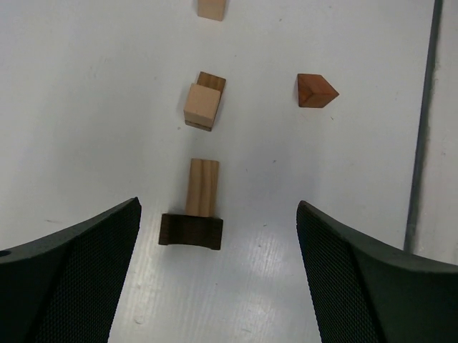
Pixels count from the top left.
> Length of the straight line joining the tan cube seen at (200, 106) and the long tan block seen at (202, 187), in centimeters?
Approximately 8 cm
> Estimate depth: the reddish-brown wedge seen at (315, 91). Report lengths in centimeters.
Approximately 29 cm
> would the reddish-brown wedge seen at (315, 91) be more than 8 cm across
Nope
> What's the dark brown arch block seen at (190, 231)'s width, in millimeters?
Approximately 29 mm
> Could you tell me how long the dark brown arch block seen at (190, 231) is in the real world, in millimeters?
Approximately 59 mm
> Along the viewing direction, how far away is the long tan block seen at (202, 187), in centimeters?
Approximately 29 cm
